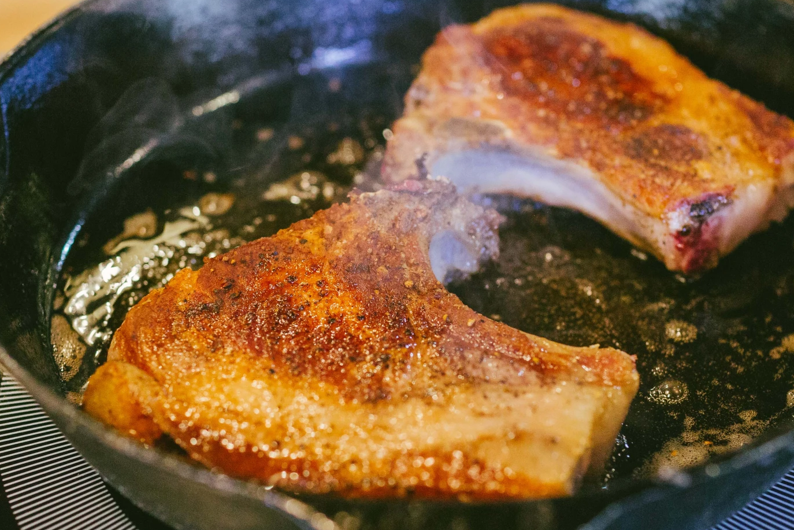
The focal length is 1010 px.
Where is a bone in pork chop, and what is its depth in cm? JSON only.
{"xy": [363, 364], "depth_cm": 28.1}
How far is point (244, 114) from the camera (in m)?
0.416
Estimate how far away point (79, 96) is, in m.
0.376
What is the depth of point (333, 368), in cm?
28.0
